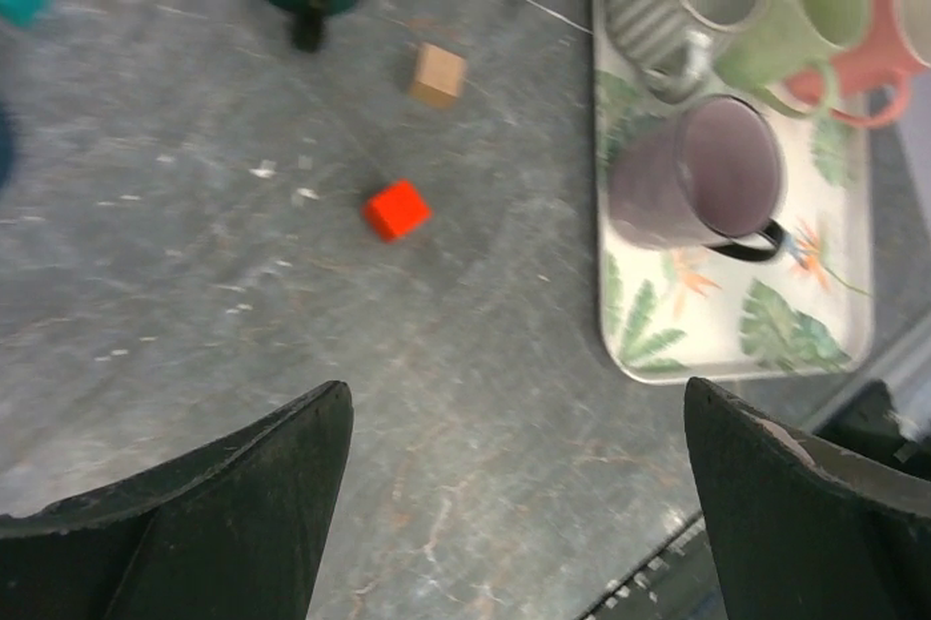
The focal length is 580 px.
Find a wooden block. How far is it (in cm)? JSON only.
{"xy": [437, 85], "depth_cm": 33.7}
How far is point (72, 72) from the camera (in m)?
0.276
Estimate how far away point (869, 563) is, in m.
0.070
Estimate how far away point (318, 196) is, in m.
0.328
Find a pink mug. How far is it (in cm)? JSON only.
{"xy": [903, 47], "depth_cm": 41.4}
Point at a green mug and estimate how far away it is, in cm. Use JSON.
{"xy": [806, 29], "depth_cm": 38.9}
